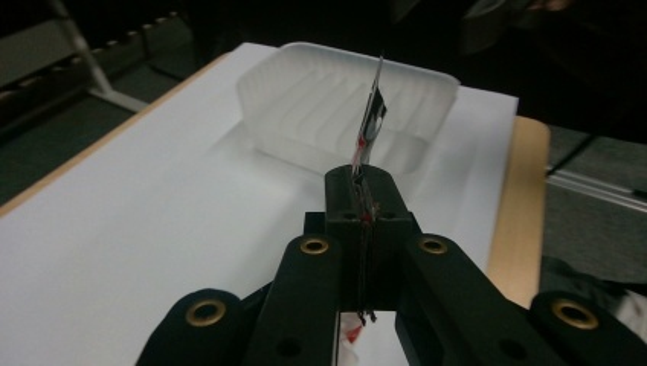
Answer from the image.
**Say the depth of the tray at x=305, y=92. Measure in cm.**
41.6 cm

**How much farther away does the surface at x=609, y=199 sit than the surface at x=165, y=163? Measure in cm.**
73.9 cm

**whether the surface at x=489, y=276 is farther from the viewer than the surface at x=23, y=134
Return a boolean.**
false

**Could you estimate how far the surface at x=31, y=99 is from the camera? Measure in cm.**
171.1 cm

**What's the camera's distance to the surface at x=565, y=191? Measure in cm.**
120.5 cm

**The surface at x=197, y=200 closer than 18 cm to the lens? Return a boolean.**
false

**Can you measure the surface at x=565, y=191 to the tray at x=305, y=92? Measure in cm.**
121.2 cm

